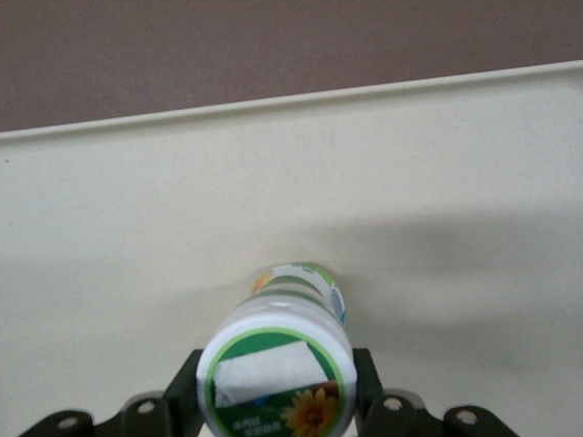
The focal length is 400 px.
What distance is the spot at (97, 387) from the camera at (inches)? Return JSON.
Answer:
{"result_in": 9.3}
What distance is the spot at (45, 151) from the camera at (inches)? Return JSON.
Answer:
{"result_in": 8.9}
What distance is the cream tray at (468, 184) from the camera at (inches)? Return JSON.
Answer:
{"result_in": 7.9}
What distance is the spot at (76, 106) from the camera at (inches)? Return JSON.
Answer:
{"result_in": 8.7}
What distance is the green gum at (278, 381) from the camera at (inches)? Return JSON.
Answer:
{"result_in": 5.1}
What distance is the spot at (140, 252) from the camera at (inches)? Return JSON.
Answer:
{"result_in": 8.9}
